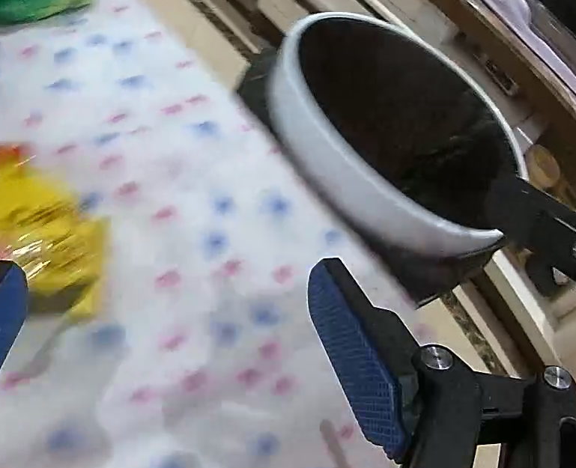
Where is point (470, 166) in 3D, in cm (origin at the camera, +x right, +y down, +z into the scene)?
(15.3, -4.8, 36.1)

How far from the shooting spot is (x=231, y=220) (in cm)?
22.1

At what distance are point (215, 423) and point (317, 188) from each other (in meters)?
0.14

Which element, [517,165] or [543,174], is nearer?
[517,165]

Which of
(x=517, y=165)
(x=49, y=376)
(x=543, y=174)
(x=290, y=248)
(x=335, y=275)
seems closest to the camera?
(x=335, y=275)

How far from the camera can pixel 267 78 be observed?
289mm

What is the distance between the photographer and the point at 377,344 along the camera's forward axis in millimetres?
90

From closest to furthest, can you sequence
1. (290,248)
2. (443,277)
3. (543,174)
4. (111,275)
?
(111,275) < (290,248) < (443,277) < (543,174)

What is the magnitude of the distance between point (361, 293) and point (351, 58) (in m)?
0.30

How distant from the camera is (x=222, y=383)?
0.18 meters

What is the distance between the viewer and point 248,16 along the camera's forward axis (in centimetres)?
121.0

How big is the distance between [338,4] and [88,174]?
93.9cm

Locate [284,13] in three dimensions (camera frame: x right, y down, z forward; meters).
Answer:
(0.010, -0.550, 1.081)

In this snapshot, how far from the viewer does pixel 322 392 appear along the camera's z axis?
0.647 feet

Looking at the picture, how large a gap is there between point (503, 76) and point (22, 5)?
96.5 centimetres

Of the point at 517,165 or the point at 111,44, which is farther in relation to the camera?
the point at 517,165

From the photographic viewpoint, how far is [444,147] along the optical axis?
1.254 ft

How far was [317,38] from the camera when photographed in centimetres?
31.9

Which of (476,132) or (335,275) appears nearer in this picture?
(335,275)

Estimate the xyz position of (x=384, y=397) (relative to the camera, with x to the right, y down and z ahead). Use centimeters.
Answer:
(1.9, 3.1, 8.2)

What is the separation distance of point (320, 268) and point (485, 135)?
0.965ft

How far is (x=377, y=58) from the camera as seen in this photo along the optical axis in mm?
365

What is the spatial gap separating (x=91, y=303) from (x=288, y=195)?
116 millimetres
